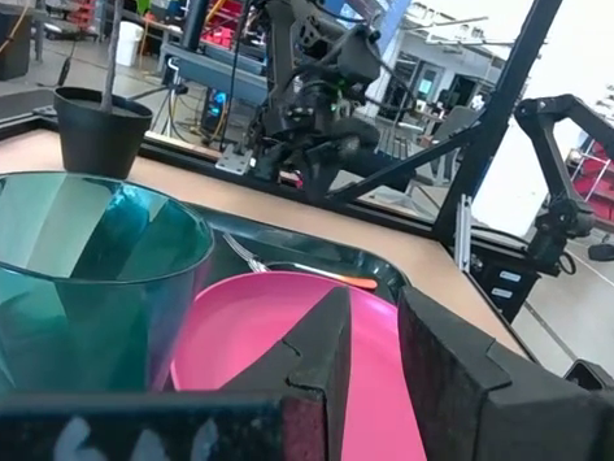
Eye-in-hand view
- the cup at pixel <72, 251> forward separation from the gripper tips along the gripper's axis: 8 centimeters.
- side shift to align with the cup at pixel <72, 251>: Left: 13 centimeters.
